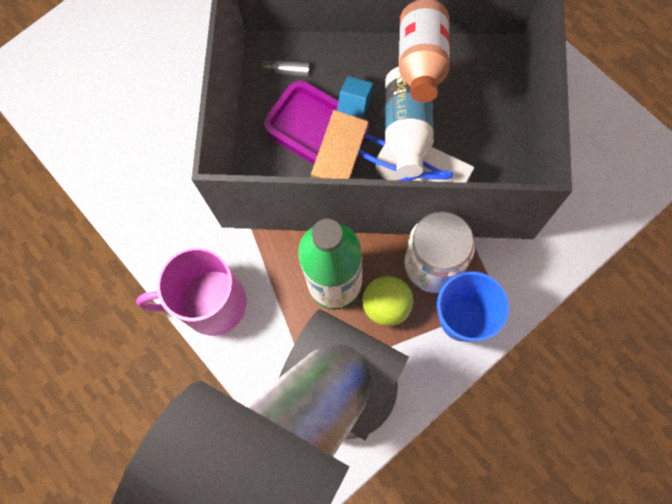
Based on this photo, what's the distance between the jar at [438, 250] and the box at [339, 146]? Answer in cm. about 18.1 centimeters
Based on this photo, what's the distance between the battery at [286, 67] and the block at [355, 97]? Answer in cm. about 12.1 centimeters
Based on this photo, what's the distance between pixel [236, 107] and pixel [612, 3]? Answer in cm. about 127.1 centimeters
